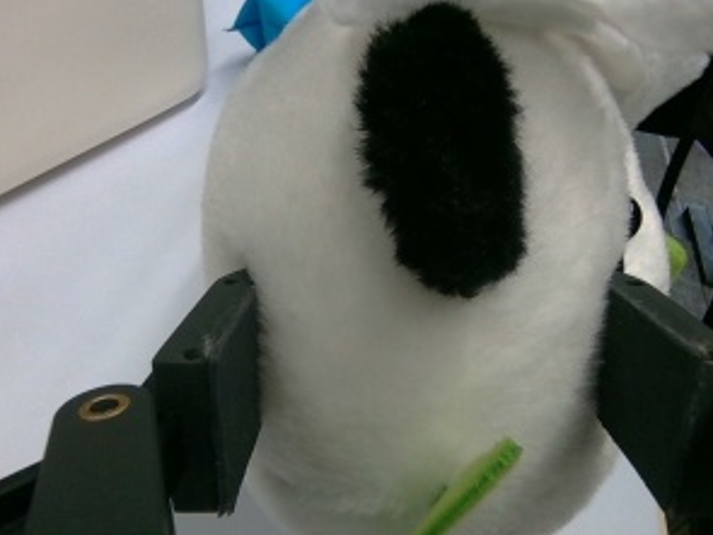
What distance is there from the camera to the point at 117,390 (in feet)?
0.232

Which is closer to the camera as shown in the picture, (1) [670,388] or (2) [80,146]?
(1) [670,388]

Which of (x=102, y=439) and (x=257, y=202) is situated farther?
(x=257, y=202)

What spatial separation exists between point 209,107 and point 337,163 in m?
0.281

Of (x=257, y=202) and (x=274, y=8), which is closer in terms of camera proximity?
(x=257, y=202)

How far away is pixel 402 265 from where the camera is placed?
86 mm

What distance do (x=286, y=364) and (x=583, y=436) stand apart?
54 millimetres

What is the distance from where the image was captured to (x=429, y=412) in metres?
0.100

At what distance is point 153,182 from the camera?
0.301m

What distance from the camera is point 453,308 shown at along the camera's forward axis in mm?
86

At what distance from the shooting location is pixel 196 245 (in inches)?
10.70

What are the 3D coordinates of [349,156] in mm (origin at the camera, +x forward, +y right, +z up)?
(102, -1, 22)

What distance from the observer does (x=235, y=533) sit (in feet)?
0.601

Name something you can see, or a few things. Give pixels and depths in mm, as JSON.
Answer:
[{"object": "toy", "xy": [400, 376], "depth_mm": 85}]

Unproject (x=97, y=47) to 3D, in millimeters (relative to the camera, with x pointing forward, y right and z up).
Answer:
(273, -132, 113)

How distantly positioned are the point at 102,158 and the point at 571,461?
0.304 metres

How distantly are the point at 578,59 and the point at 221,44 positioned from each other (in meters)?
0.389

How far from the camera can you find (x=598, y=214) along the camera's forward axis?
0.267 ft
